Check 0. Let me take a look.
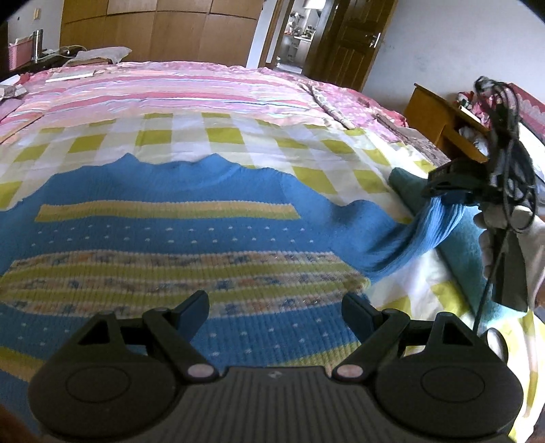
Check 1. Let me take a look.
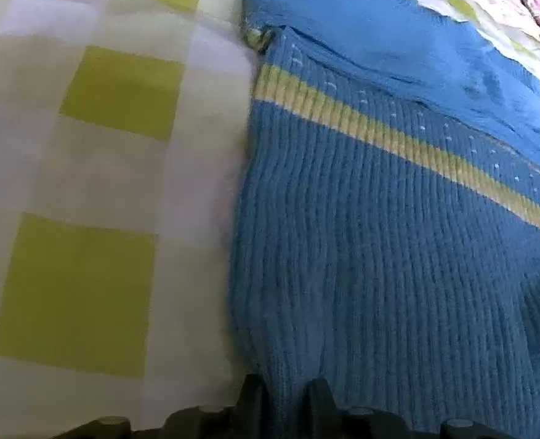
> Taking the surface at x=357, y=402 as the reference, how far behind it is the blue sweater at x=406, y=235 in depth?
It's 6.5 cm deeper.
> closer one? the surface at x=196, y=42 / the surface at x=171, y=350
It looks like the surface at x=171, y=350 is nearer.
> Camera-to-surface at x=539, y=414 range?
It's roughly 20.2 cm from the lens.
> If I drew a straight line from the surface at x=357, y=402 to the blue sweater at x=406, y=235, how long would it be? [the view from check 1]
~9.9 cm
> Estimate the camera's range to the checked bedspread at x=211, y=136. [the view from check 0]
I'd say 37.4 cm.
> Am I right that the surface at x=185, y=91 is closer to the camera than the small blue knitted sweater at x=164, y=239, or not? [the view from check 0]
No
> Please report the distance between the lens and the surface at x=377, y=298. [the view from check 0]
Looks like 24.5 cm.
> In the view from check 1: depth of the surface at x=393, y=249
The camera is 22.5 cm from the surface at x=393, y=249.
